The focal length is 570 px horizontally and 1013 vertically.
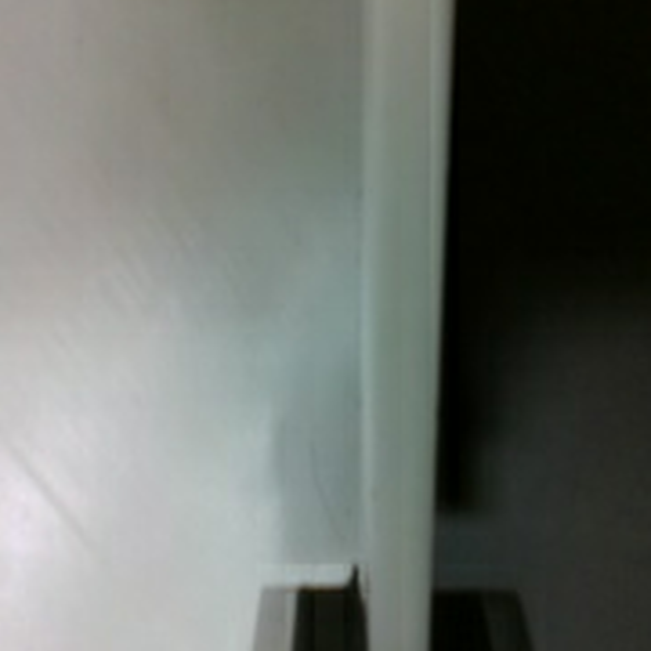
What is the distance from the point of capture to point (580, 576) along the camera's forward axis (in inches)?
4.19

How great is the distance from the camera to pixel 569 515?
10.4cm

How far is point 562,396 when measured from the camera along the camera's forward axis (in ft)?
0.33

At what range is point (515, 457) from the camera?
0.10m

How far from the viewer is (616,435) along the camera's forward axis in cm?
9.9

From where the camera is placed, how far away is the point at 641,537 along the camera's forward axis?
0.10 metres
